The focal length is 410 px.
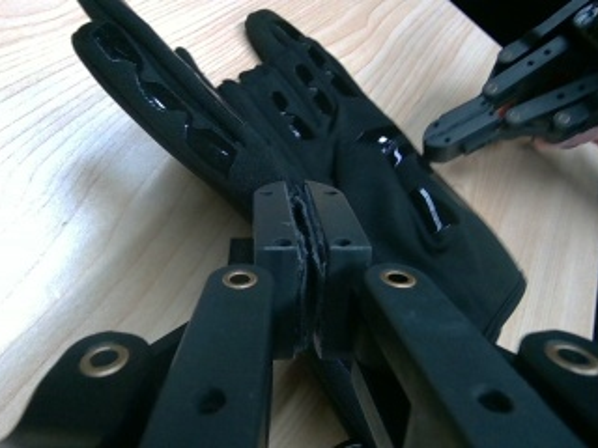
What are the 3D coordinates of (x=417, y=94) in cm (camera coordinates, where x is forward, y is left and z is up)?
(30.2, -8.5, 9.4)

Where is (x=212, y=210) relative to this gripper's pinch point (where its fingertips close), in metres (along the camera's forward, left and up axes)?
(0.067, 0.040, 0.008)

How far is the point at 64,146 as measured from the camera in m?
0.16

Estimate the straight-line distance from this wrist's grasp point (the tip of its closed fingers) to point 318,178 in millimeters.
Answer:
101

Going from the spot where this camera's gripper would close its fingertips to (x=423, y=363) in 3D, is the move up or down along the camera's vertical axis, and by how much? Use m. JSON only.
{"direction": "down", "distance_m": 0.017}

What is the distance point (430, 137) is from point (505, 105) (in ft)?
0.17

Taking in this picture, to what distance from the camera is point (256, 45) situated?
0.24 meters

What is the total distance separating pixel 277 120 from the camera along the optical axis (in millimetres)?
212

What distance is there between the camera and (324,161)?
216 mm

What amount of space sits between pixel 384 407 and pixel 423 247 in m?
0.15

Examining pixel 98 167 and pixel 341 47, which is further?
pixel 341 47

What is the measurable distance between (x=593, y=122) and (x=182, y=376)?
247 mm

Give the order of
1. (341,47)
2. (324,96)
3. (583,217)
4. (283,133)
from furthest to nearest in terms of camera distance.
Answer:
1. (583,217)
2. (341,47)
3. (324,96)
4. (283,133)

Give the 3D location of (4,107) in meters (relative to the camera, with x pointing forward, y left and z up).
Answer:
(0.156, 0.120, 0.048)

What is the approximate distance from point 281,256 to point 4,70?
16.2 cm

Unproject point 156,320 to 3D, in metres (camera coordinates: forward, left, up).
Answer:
(0.147, 0.053, -0.036)

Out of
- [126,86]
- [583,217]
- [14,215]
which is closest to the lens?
[126,86]

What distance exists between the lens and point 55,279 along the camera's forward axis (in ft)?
0.45

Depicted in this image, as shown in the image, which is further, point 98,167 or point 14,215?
point 98,167

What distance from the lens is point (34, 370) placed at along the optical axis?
4.83 inches

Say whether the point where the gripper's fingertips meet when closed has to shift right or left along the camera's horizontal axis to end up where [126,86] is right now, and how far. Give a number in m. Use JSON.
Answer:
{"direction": "left", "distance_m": 0.052}

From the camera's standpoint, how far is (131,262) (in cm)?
15.2

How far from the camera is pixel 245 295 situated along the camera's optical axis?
7.1cm

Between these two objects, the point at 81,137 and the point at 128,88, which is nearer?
the point at 128,88

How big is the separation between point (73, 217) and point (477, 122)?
8.19 inches

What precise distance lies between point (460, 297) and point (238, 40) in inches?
7.43

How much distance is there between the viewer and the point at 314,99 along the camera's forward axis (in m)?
0.23
